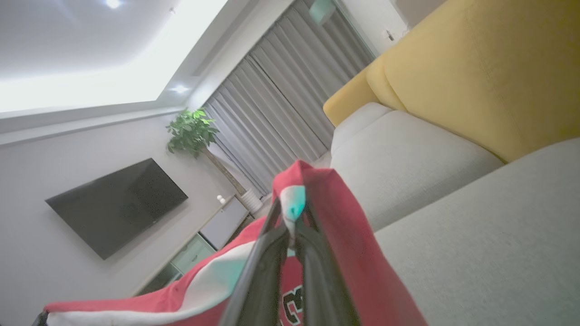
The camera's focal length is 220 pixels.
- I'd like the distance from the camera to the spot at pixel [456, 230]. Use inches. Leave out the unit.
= 14.5
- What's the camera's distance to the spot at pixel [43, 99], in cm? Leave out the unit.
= 190.8
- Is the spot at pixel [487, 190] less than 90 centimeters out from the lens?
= Yes.
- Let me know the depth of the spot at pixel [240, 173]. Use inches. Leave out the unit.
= 170.2
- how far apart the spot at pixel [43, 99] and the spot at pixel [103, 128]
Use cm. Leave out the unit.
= 75.8
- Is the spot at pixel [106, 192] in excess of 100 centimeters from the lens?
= Yes.
